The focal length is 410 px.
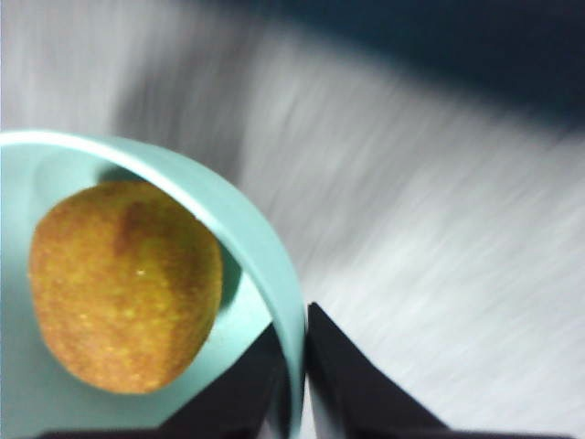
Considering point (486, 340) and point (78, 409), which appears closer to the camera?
point (78, 409)

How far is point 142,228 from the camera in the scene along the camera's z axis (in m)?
0.111

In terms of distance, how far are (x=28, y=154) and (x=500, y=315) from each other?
0.612ft

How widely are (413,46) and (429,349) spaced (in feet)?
0.436

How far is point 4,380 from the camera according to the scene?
0.128 metres

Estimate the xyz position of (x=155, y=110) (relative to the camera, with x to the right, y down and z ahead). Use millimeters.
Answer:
(-59, -44, 169)

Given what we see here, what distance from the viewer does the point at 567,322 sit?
182 mm

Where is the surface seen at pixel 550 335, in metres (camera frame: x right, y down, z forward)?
(0.112, 0.052, 0.185)

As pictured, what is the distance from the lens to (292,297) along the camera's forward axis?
101mm

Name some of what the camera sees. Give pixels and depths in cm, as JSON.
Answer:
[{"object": "brownish-orange fruit", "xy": [123, 284], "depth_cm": 10.7}]

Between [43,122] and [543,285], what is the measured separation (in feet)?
0.736

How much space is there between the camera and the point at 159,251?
0.364 ft

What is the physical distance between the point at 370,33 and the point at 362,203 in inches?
2.56

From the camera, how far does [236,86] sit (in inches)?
6.41

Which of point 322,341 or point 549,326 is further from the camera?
point 549,326

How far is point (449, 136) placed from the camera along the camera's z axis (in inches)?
6.32

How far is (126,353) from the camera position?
0.359 feet

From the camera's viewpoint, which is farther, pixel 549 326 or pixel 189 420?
pixel 549 326
